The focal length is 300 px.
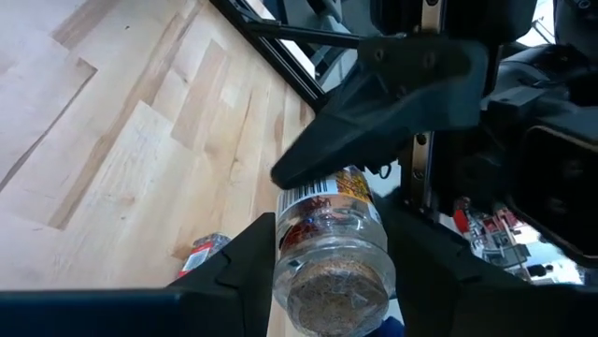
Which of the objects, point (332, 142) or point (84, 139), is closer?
point (332, 142)

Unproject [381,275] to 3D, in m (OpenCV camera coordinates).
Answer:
(0.021, 0.028, 0.080)

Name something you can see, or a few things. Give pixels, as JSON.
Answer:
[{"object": "glass spice jar", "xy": [332, 244]}]

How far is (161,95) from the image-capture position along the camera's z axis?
0.332 m

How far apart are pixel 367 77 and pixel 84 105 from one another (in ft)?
0.835

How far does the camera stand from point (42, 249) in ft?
0.663

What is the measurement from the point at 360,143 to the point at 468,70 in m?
0.046

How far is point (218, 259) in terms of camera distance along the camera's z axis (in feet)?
0.231

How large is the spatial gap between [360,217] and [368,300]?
0.076 ft

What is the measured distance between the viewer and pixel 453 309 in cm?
6.3

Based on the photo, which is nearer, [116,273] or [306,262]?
[306,262]

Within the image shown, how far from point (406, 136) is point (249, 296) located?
3.41 inches

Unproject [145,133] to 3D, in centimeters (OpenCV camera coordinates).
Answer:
(-15.5, -3.8, 29.9)

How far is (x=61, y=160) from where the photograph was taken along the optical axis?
9.08 inches

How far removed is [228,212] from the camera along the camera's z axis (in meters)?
0.348

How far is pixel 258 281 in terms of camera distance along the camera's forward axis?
3.04 inches

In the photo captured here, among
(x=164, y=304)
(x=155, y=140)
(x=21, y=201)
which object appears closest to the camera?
(x=164, y=304)

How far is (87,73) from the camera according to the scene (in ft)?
0.894
